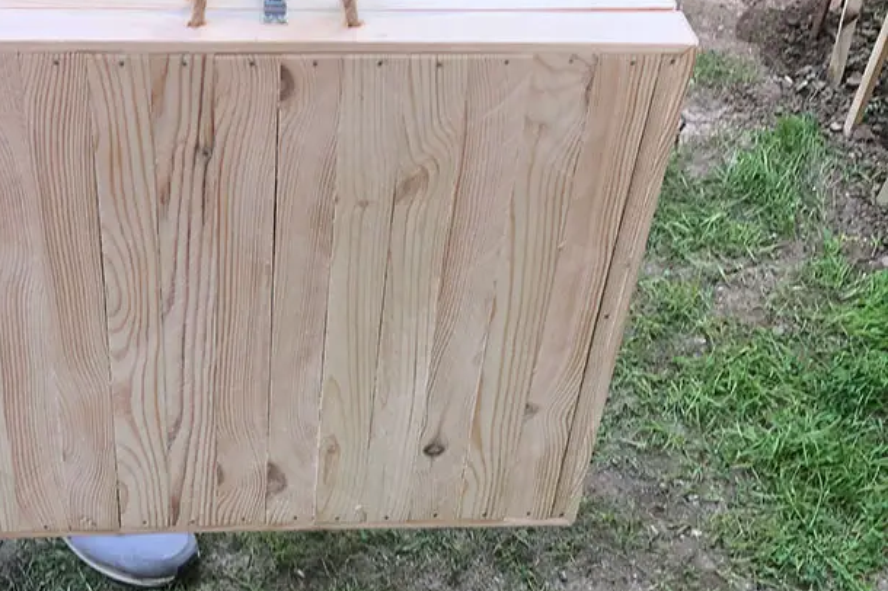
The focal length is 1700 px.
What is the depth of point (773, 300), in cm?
183.8
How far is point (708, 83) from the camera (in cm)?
220.7
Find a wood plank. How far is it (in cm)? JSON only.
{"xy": [268, 38], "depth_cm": 109.1}
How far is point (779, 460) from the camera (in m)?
1.638
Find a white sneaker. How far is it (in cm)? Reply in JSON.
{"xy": [137, 556], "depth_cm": 148.2}
